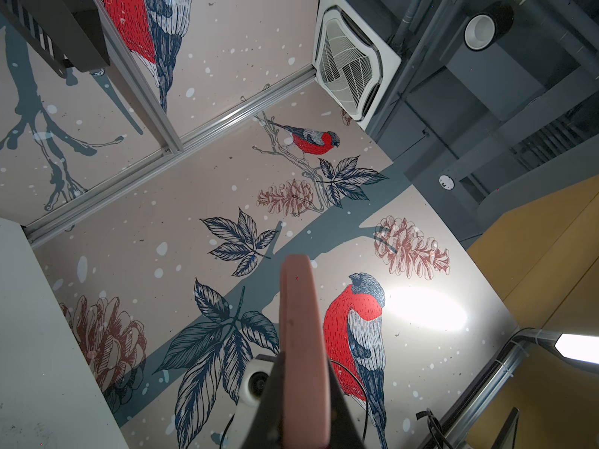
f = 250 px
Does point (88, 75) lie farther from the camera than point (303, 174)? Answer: Nope
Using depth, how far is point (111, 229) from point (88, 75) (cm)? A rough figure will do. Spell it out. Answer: Thirty-seven centimetres
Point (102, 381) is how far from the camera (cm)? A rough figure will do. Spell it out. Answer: Sixty-one centimetres
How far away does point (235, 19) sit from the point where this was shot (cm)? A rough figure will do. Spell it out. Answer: Fifty-nine centimetres
